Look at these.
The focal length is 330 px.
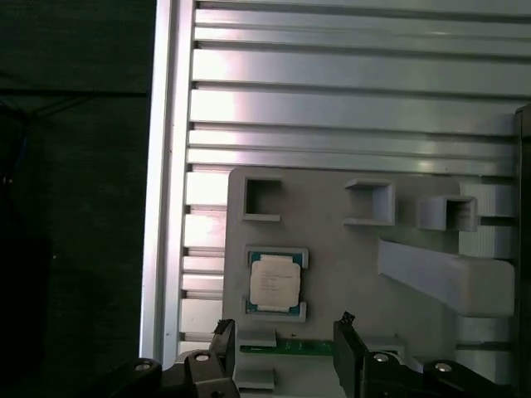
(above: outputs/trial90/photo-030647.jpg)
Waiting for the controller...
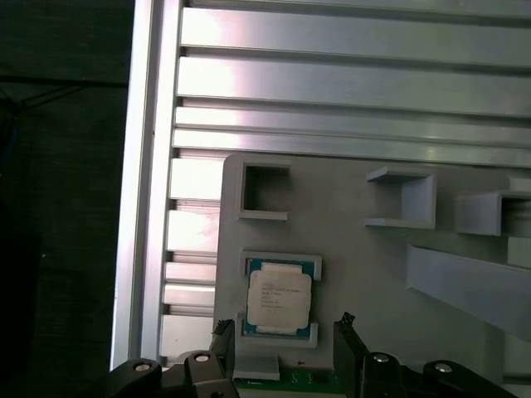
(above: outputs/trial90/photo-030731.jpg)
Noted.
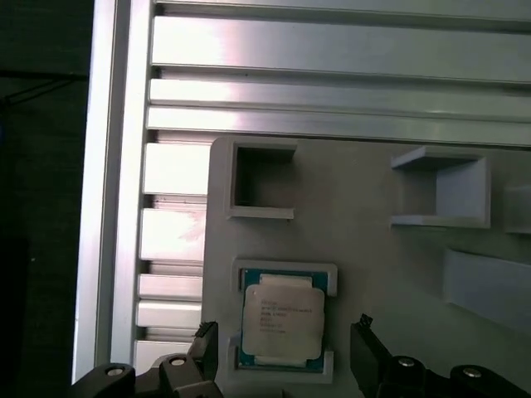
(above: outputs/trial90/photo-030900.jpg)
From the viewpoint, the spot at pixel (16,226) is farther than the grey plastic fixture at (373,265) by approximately 33.7 inches.
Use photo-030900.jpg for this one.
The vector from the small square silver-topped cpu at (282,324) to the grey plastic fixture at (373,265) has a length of 2.5 inches.
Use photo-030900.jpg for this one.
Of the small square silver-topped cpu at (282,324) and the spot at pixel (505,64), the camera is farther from the spot at pixel (505,64).
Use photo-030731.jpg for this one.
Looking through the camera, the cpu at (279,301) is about 8.9 inches away.
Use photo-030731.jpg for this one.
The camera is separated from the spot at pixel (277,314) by 8.9 inches.
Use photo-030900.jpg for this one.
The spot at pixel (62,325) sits 40.6 inches from the camera.
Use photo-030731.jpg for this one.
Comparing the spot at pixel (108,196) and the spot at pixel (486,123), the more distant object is the spot at pixel (108,196).
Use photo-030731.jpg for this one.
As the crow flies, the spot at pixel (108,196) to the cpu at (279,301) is 40.4 inches.
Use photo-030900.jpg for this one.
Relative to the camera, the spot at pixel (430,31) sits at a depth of 8.0 inches.
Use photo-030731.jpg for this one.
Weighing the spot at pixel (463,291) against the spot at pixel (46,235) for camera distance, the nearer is the spot at pixel (463,291).
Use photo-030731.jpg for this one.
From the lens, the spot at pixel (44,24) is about 44.4 inches away.
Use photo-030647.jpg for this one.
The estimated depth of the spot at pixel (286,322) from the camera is 11.9 inches.
